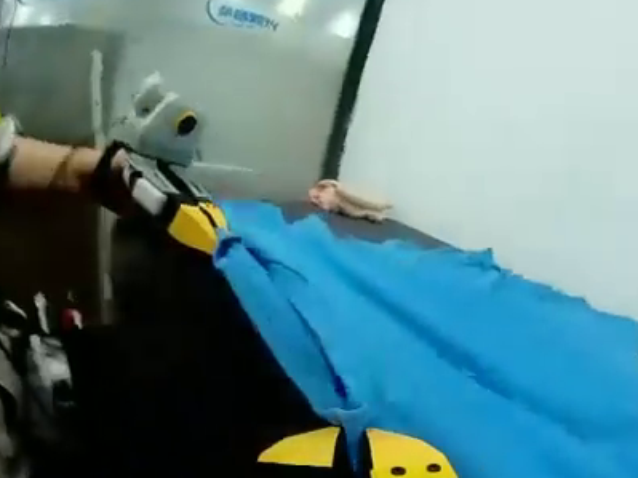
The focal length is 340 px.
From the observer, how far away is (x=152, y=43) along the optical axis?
0.79m

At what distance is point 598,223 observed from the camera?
18.49 inches

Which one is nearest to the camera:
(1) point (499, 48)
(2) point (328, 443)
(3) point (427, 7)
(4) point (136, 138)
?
(2) point (328, 443)

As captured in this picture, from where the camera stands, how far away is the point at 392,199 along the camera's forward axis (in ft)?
3.15

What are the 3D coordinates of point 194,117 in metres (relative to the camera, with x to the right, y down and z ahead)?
(-0.124, -0.120, 0.302)

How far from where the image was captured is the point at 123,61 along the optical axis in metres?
0.77

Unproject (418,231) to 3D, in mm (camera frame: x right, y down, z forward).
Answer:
(260, -24, 867)

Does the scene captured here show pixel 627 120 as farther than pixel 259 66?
No

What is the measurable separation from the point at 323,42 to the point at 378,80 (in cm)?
23.7

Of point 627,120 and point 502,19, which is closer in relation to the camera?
point 627,120

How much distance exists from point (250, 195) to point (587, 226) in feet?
2.24

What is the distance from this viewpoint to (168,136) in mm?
298

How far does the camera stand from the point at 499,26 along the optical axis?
64.3 centimetres

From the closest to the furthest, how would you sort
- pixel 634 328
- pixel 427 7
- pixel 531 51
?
pixel 634 328 → pixel 531 51 → pixel 427 7

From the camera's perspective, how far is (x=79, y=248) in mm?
876

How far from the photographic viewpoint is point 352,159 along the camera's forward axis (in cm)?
112.6

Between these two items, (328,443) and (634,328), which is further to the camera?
(634,328)

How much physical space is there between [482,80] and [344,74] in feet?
1.79

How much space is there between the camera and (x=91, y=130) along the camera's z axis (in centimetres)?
79.1

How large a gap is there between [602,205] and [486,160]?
0.960ft

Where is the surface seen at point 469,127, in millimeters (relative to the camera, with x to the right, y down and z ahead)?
(358, -283, 738)

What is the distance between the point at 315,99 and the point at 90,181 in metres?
0.91

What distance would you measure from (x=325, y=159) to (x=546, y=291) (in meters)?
0.90
